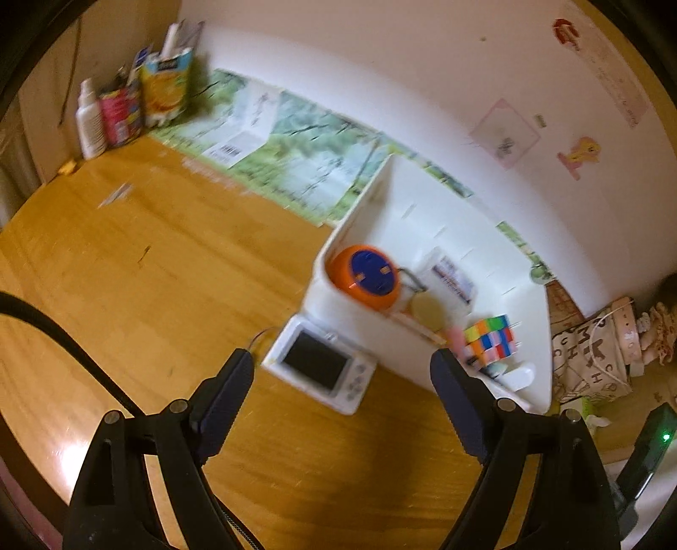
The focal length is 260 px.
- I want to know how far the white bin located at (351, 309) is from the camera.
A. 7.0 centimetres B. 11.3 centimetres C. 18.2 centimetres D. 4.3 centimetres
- C
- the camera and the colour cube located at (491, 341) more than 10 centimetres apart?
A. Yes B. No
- A
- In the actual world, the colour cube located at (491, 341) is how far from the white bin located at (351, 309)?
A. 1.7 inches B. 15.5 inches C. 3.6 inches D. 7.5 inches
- D
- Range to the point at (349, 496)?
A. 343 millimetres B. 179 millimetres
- B
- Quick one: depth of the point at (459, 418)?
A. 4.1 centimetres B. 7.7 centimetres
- B
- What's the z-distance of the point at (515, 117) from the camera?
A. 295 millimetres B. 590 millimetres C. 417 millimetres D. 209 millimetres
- D
